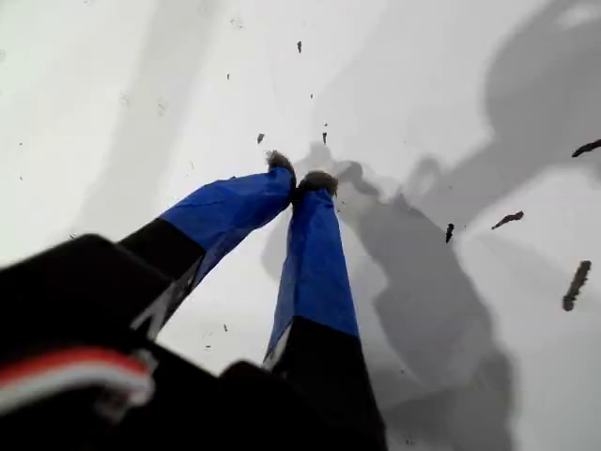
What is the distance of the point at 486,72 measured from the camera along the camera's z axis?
12.9cm

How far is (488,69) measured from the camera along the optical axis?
0.128 meters

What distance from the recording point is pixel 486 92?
0.130 metres

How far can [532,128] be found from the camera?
0.419ft

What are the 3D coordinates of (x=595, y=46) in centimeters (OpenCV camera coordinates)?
(7.5, -4.5, 11.7)

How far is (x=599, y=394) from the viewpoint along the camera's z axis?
0.449ft

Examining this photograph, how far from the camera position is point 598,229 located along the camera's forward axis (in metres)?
0.126

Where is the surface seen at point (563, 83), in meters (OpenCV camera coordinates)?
(0.070, -0.037, 0.122)

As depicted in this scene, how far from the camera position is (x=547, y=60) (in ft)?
0.402

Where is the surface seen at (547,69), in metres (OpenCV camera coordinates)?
(0.066, -0.041, 0.123)

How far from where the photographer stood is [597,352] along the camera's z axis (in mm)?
134

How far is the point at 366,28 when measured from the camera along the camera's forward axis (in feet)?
0.472
